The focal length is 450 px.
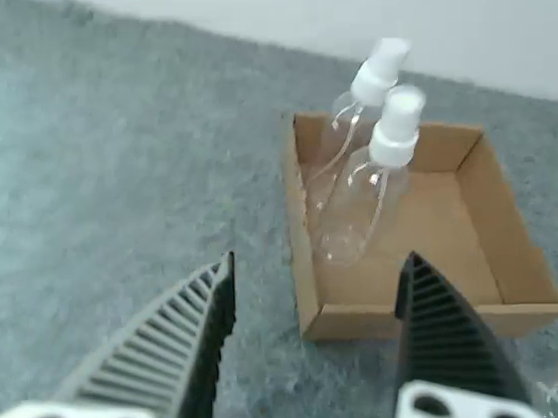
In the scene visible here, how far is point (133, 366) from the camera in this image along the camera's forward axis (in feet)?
0.286

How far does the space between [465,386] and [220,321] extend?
5.7cm

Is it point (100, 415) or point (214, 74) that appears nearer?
point (100, 415)

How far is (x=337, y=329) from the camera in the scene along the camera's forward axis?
306mm

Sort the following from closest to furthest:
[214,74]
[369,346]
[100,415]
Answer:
[100,415] < [369,346] < [214,74]

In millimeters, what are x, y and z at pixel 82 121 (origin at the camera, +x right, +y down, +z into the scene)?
(-183, -82, 429)

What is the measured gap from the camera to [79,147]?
412 millimetres

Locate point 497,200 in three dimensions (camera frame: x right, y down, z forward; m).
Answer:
(0.189, -0.007, 0.393)

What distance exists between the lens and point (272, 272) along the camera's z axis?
0.361 m

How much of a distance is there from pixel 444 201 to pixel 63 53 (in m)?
0.413

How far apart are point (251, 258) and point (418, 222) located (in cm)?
15.9

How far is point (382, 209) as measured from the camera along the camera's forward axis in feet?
1.068

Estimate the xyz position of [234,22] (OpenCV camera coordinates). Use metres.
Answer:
(-0.054, -0.226, 0.551)

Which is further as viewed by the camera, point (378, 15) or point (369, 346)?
point (378, 15)

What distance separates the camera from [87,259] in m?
0.353

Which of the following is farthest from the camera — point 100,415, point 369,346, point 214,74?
point 214,74

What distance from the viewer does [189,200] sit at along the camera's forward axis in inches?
15.54

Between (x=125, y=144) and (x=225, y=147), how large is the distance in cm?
9.1

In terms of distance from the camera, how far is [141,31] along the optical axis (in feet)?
1.670

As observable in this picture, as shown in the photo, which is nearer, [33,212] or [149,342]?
[149,342]

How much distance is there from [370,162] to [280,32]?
334mm

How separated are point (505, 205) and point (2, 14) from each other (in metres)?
0.543

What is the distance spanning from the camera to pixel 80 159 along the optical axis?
0.405 m
